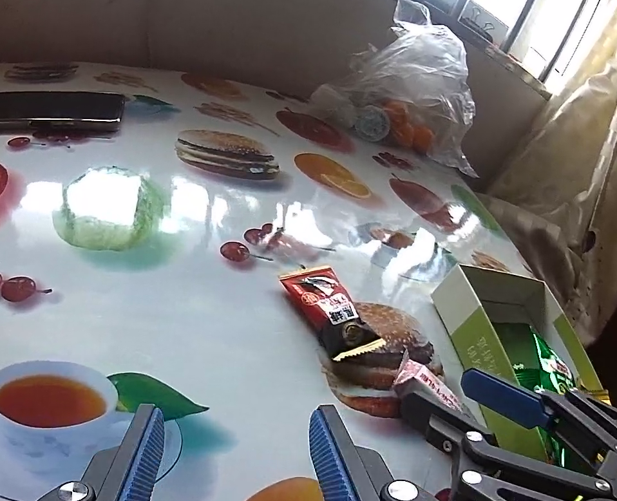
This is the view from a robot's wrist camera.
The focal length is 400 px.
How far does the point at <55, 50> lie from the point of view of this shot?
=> 40.4 centimetres
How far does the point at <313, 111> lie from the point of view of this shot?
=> 50.1 centimetres
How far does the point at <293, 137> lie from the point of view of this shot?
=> 42.3 centimetres
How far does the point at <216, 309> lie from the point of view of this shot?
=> 20.8 centimetres
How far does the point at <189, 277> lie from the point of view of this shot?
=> 21.7 centimetres
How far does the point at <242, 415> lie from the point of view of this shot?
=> 16.9 centimetres
